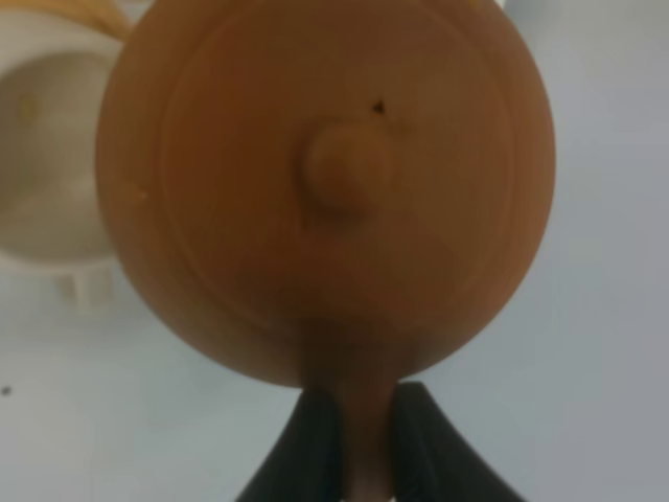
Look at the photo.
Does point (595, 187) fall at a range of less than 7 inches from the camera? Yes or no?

No

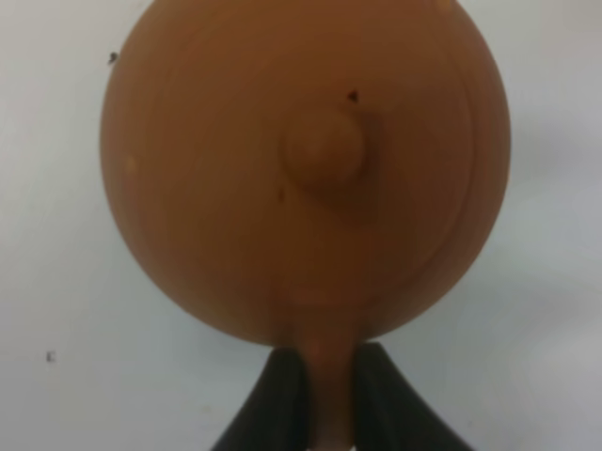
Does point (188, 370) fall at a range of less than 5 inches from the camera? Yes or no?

No

